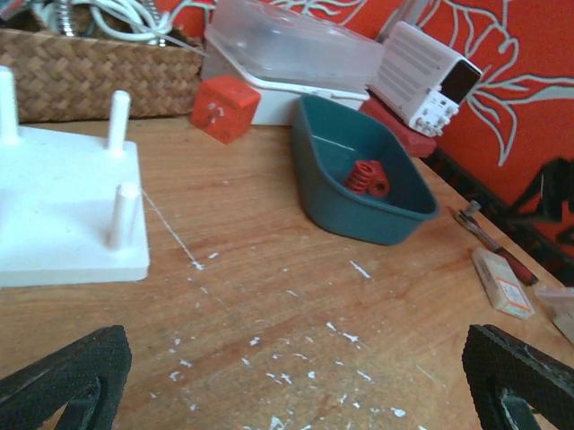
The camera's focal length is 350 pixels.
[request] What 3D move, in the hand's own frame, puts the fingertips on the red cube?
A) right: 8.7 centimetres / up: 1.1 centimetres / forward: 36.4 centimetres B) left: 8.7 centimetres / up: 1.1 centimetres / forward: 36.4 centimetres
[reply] B
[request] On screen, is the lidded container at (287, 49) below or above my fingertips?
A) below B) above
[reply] B
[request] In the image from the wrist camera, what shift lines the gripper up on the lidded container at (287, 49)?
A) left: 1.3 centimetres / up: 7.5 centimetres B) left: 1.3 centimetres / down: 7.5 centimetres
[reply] A
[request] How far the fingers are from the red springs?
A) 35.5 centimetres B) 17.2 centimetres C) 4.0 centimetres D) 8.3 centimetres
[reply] A
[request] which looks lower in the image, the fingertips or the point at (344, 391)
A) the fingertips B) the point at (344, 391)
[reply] B
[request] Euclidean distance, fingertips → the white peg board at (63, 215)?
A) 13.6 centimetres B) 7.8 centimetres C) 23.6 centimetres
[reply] C
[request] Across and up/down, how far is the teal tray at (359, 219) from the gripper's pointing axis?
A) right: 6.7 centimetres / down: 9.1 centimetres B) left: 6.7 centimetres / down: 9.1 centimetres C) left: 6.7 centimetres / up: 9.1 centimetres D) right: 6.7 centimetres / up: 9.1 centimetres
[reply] A
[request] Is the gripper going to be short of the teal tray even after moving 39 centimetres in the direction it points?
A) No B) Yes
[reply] A
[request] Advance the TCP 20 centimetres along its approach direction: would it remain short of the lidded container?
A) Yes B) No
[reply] A
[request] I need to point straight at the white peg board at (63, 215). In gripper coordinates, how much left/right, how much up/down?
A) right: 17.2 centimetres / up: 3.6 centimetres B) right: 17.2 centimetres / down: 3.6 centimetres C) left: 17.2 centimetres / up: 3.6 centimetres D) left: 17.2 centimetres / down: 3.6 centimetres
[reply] D
